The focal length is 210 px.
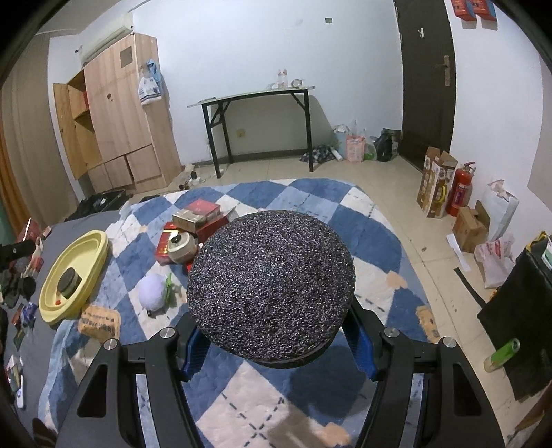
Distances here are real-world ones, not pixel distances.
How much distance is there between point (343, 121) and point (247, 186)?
72.39 inches

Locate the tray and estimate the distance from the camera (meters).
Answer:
(92, 243), 0.390 meters

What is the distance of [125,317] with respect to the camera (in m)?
0.245

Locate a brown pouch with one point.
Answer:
(98, 320)

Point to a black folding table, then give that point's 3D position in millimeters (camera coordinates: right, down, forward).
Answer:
[256, 95], at (-159, -1073, 1427)

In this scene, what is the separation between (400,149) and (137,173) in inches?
108.57

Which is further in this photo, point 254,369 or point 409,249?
point 409,249

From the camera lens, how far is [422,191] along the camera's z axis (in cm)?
115.7

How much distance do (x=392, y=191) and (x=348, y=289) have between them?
1661 millimetres

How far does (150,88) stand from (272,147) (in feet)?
4.435

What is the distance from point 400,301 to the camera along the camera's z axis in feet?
0.749

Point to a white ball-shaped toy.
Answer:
(153, 291)

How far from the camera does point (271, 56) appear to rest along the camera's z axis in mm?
1453

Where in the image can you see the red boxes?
(197, 210)

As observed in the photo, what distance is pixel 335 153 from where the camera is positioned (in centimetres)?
194.7

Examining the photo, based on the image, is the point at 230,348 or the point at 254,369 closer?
the point at 230,348

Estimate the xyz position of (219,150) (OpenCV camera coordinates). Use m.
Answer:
(-0.599, -0.862, 2.072)

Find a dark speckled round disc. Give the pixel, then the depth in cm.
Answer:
(271, 293), 7.6 cm

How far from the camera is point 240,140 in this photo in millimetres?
2020

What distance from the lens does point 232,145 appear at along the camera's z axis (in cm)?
204.6

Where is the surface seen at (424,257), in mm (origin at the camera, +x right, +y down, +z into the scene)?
(736, 127, 884)

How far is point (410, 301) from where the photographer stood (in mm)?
225

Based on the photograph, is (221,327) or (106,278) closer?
(221,327)
